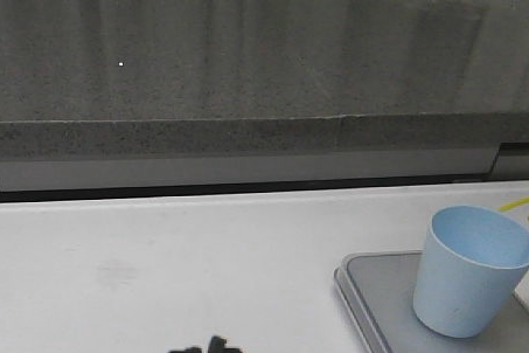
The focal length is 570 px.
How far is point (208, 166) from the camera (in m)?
0.649
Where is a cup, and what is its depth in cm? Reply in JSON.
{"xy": [471, 289], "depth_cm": 40.9}
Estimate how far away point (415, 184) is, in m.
0.716
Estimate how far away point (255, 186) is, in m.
0.680
